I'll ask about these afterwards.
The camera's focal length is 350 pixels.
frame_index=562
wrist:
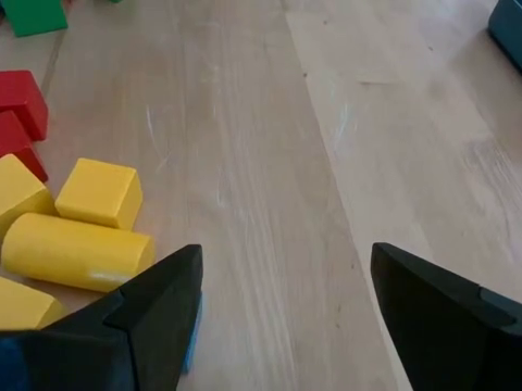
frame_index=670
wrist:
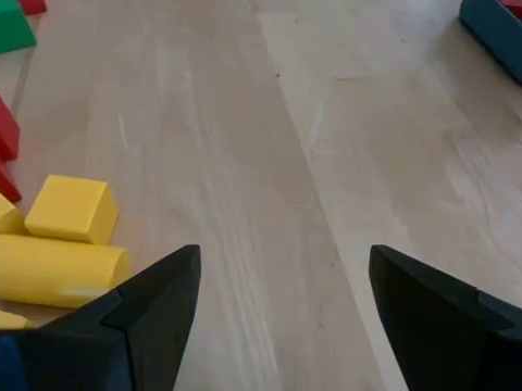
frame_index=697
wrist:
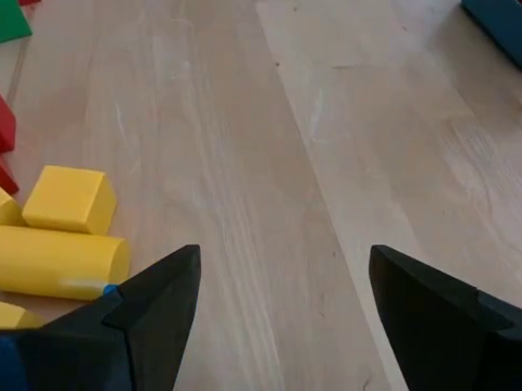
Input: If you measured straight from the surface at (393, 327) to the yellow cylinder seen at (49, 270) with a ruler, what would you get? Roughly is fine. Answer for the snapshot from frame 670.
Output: Approximately 141 mm.
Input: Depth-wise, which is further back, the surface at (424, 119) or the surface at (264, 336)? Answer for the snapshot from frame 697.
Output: The surface at (424, 119).
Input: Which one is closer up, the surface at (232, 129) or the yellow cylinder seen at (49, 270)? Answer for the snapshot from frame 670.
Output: The yellow cylinder seen at (49, 270).
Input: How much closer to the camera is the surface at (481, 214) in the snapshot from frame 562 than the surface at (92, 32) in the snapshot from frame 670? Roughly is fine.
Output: 61 mm.
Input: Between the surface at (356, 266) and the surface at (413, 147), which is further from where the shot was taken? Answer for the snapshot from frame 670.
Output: The surface at (413, 147).
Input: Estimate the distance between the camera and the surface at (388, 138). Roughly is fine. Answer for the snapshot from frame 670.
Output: Approximately 257 mm.
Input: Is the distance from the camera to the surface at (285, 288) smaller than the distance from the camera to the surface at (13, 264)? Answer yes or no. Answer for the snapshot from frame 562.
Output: No.
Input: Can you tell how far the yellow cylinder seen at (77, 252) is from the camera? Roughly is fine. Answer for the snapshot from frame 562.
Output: Approximately 154 mm.
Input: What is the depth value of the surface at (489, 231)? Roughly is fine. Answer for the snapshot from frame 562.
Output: Approximately 224 mm.
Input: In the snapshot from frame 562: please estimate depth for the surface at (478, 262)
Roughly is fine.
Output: Approximately 210 mm.
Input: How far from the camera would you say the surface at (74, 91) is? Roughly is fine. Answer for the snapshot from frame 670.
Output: Approximately 251 mm.
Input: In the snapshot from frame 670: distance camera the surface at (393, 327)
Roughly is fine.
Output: Approximately 93 mm.
